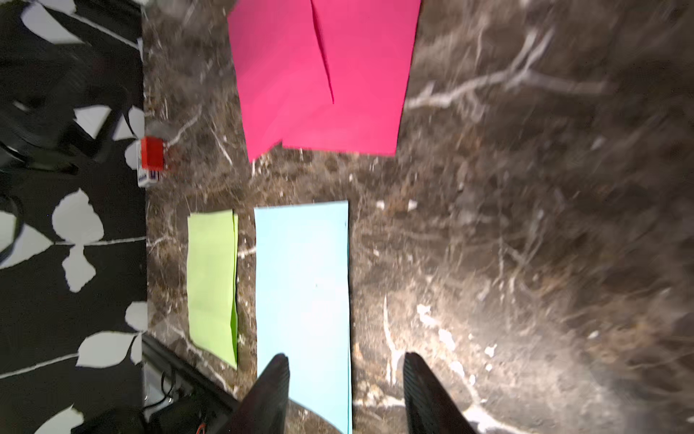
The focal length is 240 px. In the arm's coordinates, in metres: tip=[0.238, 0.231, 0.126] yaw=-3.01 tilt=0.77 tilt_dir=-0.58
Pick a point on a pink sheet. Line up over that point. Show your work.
Pink sheet: at (278, 59)
Where the gripper would land: (434, 293)
Offset right in the picture: about -0.179 m
Offset up in the picture: about 0.234 m
Picture right, in the arm's axes = (cos(yaw), sin(yaw)) = (cos(-3.01), sin(-3.01)) = (-0.991, -0.131)
Picture up, in the arm's axes = (-sin(yaw), cos(yaw)) = (0.131, -0.991)
Move = offset right * picture right + offset up * picture up = -0.179 * (-0.991, -0.131) + 0.234 * (0.131, -0.991) = (0.208, -0.208) m
Target = tip + move = (0.238, 0.231) + (0.208, -0.208) = (0.446, 0.023) m
Length of the move = sqrt(0.208^2 + (-0.208)^2) = 0.294 m
Lined up before moving (within 0.02 m)? 0.294 >= 0.02, so no
